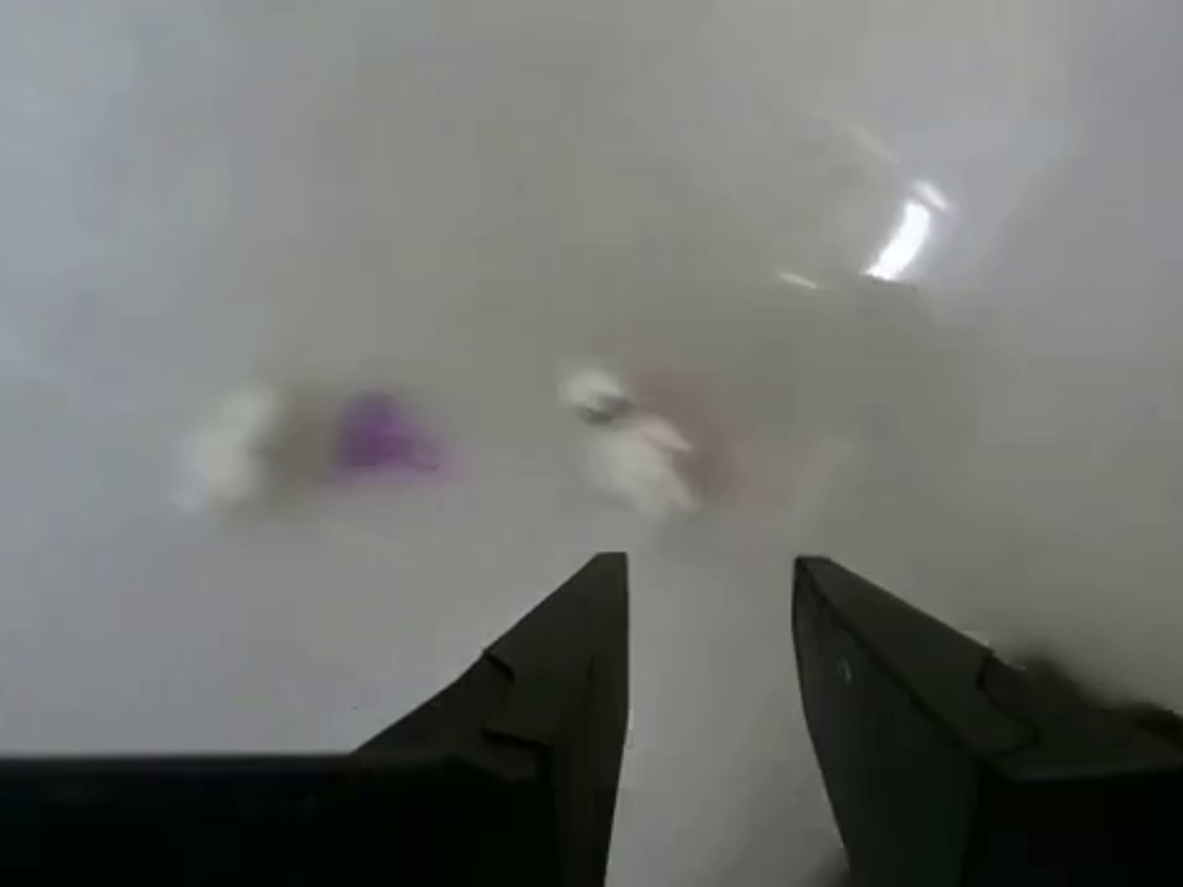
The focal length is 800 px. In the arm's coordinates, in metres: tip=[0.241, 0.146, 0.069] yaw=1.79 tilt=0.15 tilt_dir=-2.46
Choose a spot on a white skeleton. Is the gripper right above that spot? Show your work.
White skeleton: pixel (642, 447)
Where the gripper would land: (708, 464)
Gap right in the image ≈ -0.014 m
Gap up in the image ≈ 0.006 m
Image right, in the arm's axes = (cos(yaw), sin(yaw)) = (cos(1.79), sin(1.79)) = (-0.217, 0.976)
Image up, in the arm's axes = (-sin(yaw), cos(yaw)) = (-0.976, -0.217)
Move = gap right × image right + gap up × image up = -0.014 × (-0.217, 0.976) + 0.006 × (-0.976, -0.217) = (-0.003, -0.015) m
New position = tip + move = (0.241, 0.146) + (-0.003, -0.015) = (0.238, 0.131) m
Distance to move = √((-0.003)² + (-0.015)²) = 0.015 m
Lined up (within 0.02 m)? 0.015 < 0.02, so yes
